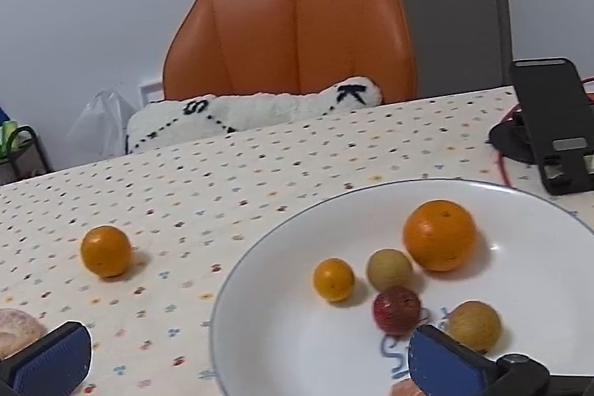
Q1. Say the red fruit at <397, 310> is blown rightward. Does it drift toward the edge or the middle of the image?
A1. The edge

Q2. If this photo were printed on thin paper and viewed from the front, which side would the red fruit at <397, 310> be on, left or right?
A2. Right

